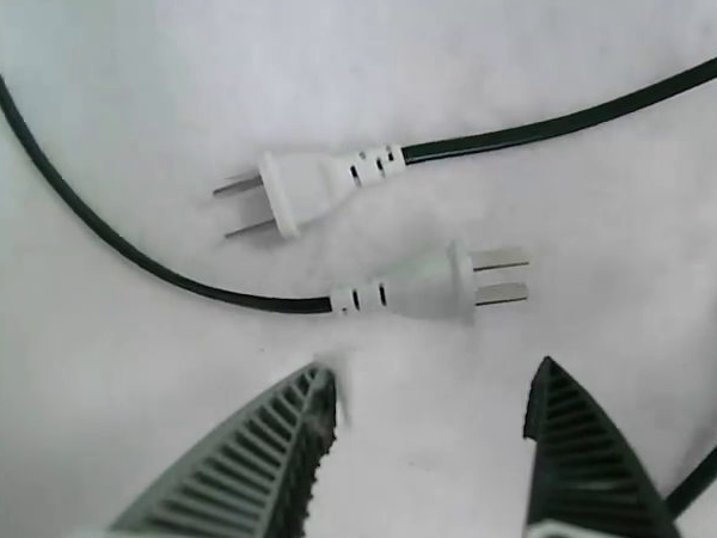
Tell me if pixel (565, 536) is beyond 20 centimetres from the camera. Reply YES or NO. NO
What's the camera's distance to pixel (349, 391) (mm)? about 154 millimetres
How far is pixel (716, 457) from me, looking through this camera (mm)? about 150 millimetres
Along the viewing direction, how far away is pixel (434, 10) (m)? about 0.145 metres
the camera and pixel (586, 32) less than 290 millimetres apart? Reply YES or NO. YES
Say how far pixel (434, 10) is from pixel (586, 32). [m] about 0.040 metres
